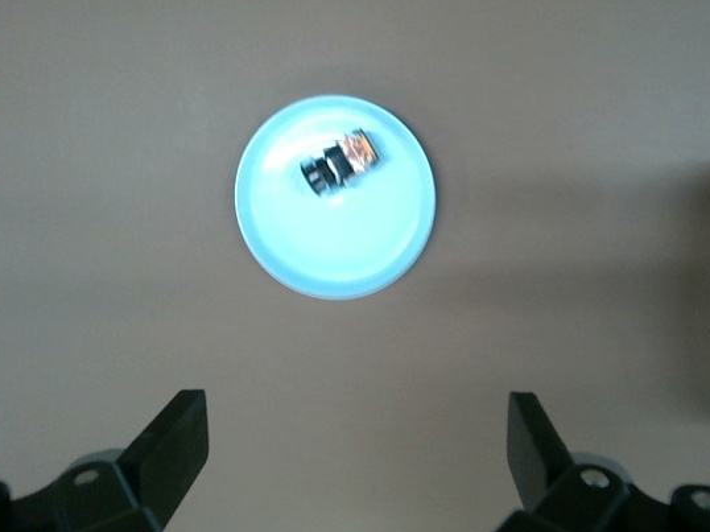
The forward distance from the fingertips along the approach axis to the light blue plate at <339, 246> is 0.324 metres.
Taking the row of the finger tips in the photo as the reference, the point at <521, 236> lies above it.
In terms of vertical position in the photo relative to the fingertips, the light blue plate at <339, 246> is further up.
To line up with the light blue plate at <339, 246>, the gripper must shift left.
